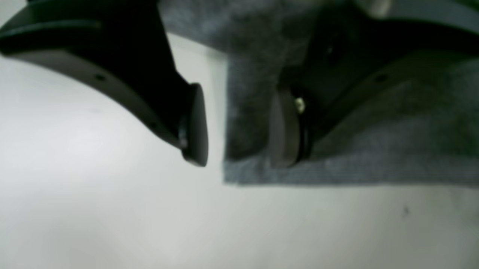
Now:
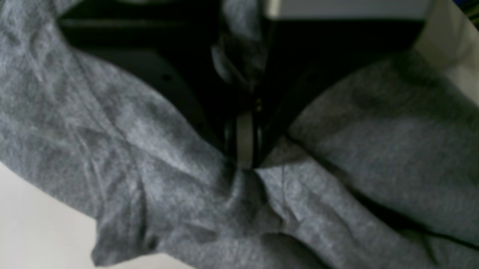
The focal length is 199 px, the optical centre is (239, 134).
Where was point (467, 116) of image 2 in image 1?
out of view
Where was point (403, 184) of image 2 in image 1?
out of view
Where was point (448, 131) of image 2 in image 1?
out of view
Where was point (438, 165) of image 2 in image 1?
out of view
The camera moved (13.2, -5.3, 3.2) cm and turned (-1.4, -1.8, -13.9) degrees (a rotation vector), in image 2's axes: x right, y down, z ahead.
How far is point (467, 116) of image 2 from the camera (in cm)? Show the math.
In image 1: out of view, so can't triangulate
Depth by eye ≈ 10.9 cm
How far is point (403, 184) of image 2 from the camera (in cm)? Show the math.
In image 1: out of view, so can't triangulate
Depth by eye ≈ 11.1 cm
